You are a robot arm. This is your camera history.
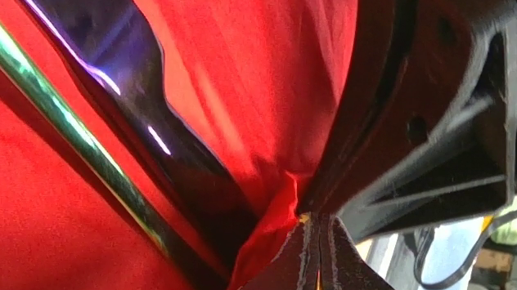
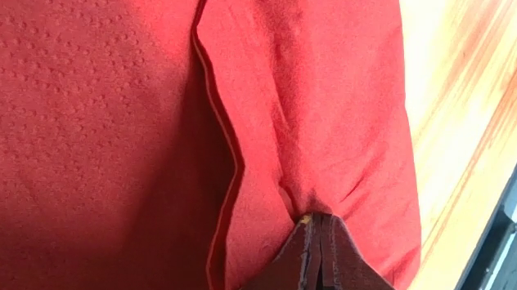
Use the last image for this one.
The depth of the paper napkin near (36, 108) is 8.8 centimetres.
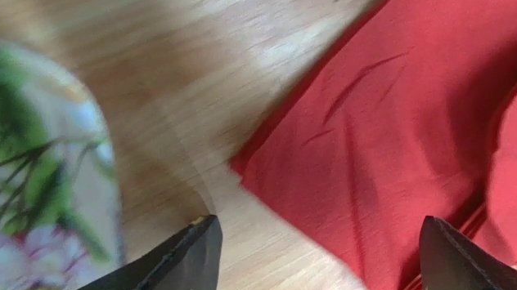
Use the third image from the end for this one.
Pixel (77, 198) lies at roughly 11.0 centimetres from the camera.
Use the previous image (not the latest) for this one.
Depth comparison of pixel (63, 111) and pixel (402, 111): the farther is pixel (402, 111).
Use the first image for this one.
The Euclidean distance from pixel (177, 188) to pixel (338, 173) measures 6.0 centimetres.
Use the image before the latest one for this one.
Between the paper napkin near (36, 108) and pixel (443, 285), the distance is 22.9 centimetres.
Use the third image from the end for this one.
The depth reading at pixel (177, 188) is 13.6 centimetres.
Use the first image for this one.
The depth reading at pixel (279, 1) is 16.9 centimetres.
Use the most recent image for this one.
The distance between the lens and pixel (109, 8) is 12.2 centimetres.
